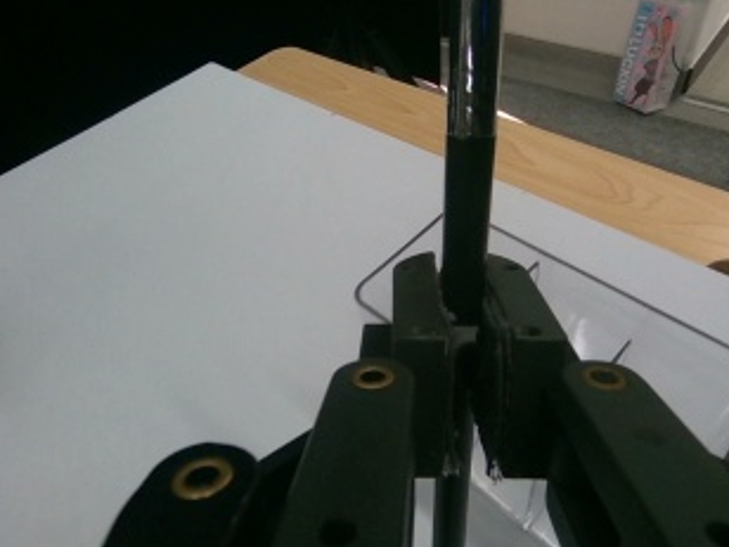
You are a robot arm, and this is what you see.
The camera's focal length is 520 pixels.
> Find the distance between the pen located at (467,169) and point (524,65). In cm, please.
184.3 cm
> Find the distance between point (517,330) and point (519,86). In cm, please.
173.7 cm
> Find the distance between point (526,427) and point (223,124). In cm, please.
47.1 cm
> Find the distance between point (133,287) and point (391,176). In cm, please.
20.0 cm
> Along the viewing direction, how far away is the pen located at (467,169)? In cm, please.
8.2 cm
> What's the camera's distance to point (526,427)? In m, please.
0.074 m
